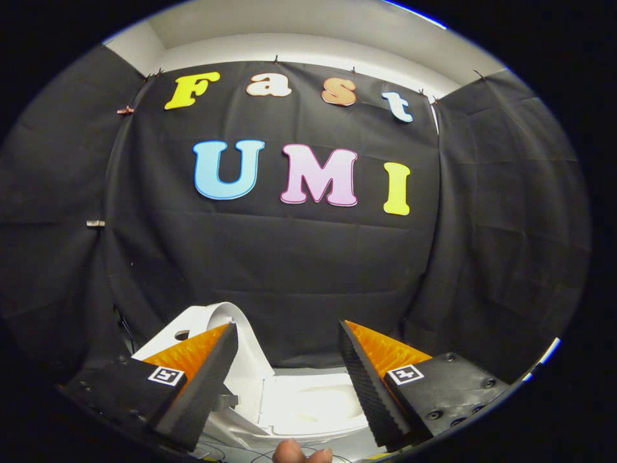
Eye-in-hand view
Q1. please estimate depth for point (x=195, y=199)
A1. I'd estimate 82.3 centimeters.

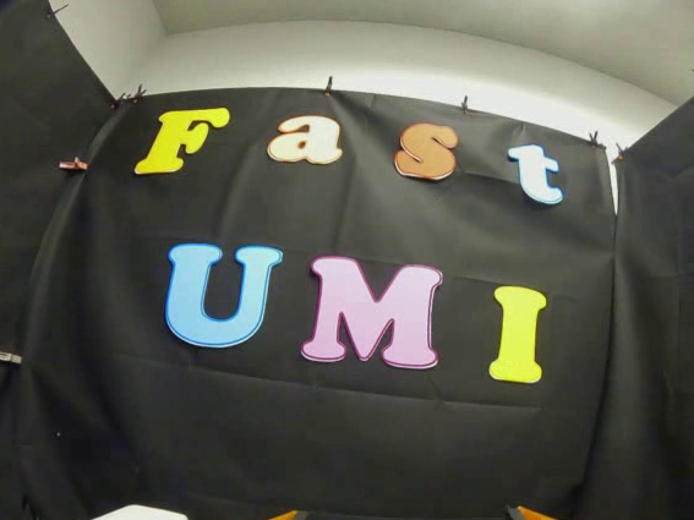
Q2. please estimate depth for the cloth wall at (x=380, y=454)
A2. I'd estimate 88.0 centimeters.

